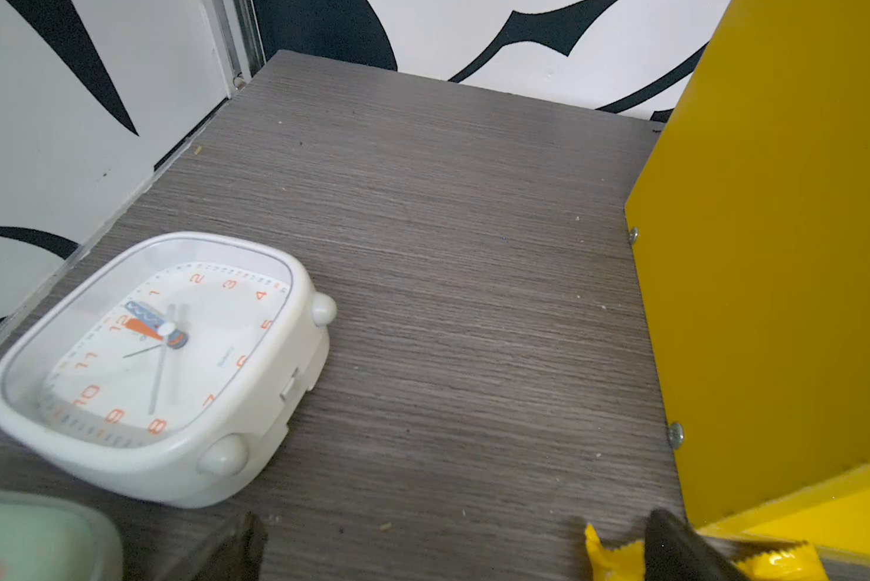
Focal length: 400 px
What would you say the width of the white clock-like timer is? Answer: About 9.7 centimeters.
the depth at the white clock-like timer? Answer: About 13.4 centimeters.
